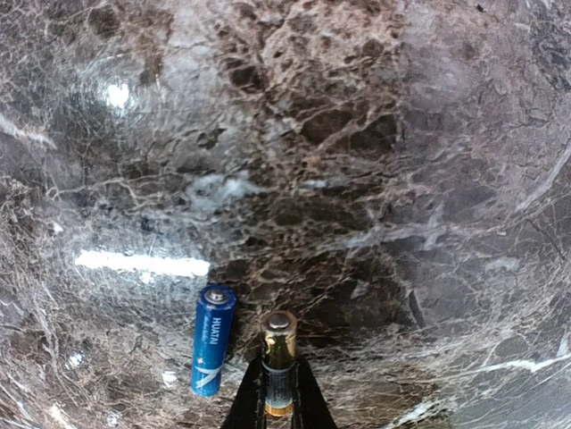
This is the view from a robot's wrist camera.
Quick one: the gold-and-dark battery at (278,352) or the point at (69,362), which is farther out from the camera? the point at (69,362)
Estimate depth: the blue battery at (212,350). around 8.0 centimetres
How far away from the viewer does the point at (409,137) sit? around 6.6 centimetres
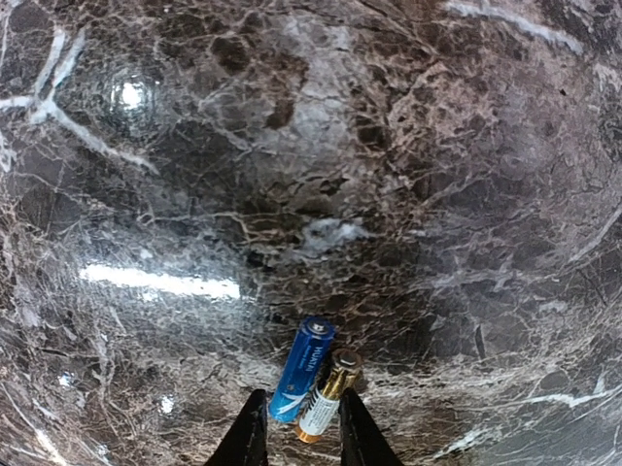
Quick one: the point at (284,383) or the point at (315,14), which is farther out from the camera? the point at (284,383)
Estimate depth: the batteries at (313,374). around 9.6 centimetres
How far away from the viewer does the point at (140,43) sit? around 7.2 centimetres
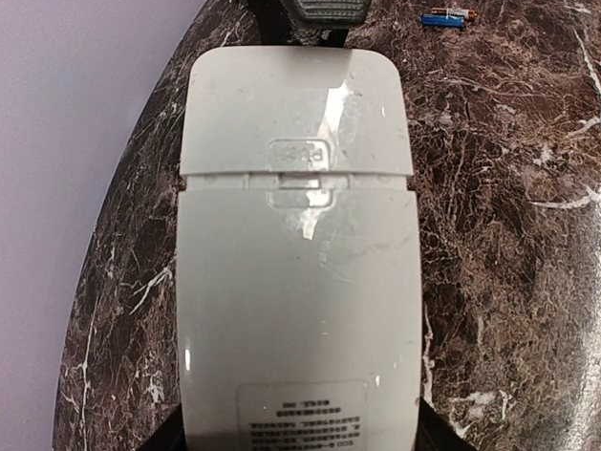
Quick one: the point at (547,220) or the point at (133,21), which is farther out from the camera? the point at (133,21)
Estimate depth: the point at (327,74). around 7.5 centimetres
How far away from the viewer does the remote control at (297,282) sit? around 6.7 centimetres
